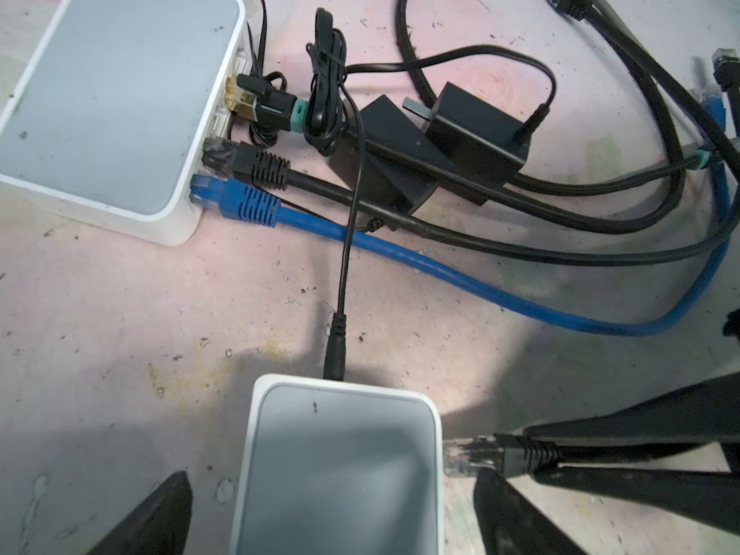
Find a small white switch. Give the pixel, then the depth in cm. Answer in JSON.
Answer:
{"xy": [340, 471], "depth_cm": 9.9}

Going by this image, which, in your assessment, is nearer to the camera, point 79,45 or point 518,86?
point 79,45

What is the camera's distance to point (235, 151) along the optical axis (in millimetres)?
127

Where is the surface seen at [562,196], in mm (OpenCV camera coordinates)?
(118, -46, 218)

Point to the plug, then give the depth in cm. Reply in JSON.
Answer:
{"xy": [471, 453], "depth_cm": 11.9}

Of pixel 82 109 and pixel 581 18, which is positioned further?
pixel 581 18

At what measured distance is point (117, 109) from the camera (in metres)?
0.11

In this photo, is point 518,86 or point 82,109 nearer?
point 82,109

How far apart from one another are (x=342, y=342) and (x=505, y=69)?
0.23m

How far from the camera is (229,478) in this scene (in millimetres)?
105

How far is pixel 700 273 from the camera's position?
0.761 feet

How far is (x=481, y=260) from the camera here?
0.18m

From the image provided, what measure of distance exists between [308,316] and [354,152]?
0.07 meters

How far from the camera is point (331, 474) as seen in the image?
0.10 meters

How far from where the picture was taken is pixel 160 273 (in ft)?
0.40

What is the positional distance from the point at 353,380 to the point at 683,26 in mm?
450

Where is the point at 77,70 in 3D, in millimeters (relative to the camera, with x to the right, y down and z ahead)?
(-113, -74, 112)

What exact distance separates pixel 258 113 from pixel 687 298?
26.1 centimetres

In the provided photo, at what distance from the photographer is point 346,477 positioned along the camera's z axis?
99 mm
